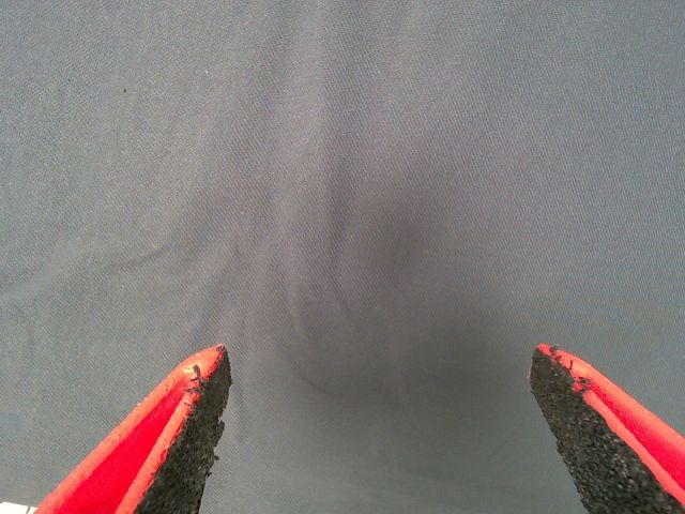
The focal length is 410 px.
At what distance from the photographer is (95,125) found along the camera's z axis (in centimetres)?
14.6

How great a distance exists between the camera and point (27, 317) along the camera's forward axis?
162 millimetres

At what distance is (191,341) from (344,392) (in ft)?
0.241

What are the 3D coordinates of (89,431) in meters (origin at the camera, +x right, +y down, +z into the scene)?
(-0.114, 0.074, 0.181)

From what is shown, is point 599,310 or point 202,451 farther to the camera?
point 599,310

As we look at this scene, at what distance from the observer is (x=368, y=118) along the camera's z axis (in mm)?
160

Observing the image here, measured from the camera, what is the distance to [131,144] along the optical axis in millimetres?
149

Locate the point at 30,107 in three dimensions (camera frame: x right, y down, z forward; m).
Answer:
(-0.109, -0.054, 0.141)

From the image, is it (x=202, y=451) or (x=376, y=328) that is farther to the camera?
(x=376, y=328)

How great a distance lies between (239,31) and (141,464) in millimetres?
139

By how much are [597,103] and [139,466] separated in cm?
20.1

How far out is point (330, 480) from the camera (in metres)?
0.209

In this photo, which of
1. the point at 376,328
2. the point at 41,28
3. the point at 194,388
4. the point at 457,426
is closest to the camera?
the point at 194,388

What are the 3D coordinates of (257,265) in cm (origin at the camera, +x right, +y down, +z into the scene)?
(-3.6, 0.0, 17.0)

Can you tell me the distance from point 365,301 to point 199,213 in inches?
3.07

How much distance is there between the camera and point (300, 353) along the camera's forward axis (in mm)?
185

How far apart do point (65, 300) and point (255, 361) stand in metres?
0.080

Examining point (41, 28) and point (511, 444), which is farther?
point (511, 444)

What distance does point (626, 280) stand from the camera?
19.9 cm

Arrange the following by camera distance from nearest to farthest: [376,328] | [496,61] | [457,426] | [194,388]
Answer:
[194,388] → [496,61] → [376,328] → [457,426]

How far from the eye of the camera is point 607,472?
71 mm

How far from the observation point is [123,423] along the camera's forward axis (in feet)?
0.224

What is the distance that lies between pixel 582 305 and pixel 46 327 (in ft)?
0.785
